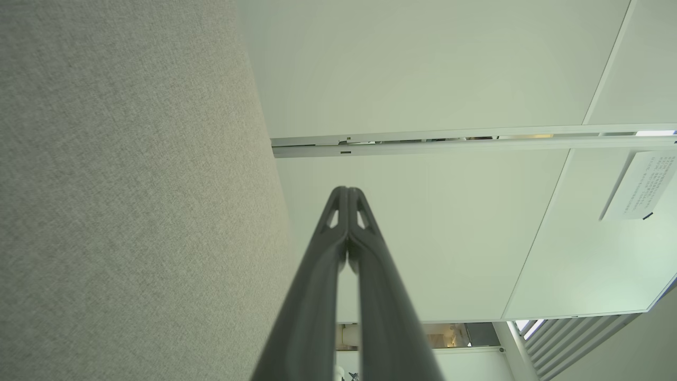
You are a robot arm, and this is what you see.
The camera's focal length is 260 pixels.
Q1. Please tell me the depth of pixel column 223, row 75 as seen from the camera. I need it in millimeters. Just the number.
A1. 295

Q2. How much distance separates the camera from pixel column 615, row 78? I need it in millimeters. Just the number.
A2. 689

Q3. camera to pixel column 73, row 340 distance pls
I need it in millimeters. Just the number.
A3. 134

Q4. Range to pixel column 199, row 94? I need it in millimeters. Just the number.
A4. 245

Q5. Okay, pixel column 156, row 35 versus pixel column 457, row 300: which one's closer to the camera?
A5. pixel column 156, row 35

